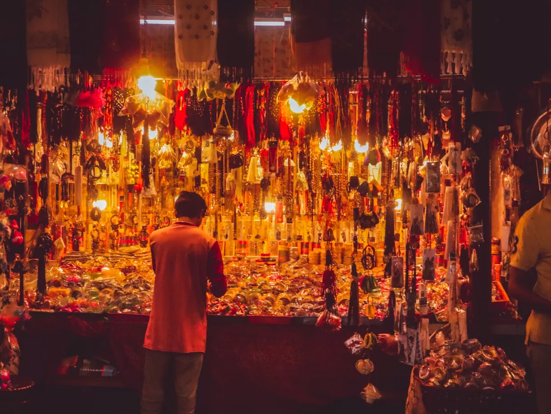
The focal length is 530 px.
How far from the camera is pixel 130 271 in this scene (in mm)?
4900

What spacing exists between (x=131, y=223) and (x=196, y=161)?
130cm

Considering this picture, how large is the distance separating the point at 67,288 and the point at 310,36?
2.86 meters

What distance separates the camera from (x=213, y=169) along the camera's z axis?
4.82m

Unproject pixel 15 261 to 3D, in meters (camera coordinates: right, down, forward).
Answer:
(-1.69, 0.35, 3.48)

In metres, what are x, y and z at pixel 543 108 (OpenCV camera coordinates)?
(1.71, -0.63, 3.35)

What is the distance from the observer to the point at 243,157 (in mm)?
4949

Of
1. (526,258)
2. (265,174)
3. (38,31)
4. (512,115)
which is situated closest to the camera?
(526,258)

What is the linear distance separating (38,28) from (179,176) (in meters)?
2.39

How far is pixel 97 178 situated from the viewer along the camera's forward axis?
418 centimetres

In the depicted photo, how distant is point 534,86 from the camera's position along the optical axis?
340 centimetres

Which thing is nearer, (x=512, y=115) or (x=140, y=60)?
(x=140, y=60)

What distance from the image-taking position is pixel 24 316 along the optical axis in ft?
11.0

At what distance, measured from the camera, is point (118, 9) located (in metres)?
2.86

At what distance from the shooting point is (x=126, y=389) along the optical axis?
3666 mm

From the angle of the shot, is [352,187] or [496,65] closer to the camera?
[496,65]

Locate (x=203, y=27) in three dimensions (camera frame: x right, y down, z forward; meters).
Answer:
(-0.37, -0.94, 2.80)

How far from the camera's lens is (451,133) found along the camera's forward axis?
11.1 ft

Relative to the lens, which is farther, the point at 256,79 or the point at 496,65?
the point at 256,79

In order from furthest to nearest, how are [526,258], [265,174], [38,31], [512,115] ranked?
1. [265,174]
2. [512,115]
3. [38,31]
4. [526,258]

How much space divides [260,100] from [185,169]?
48.0 inches

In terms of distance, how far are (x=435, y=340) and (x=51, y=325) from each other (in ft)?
8.48

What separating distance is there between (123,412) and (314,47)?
2.65 m
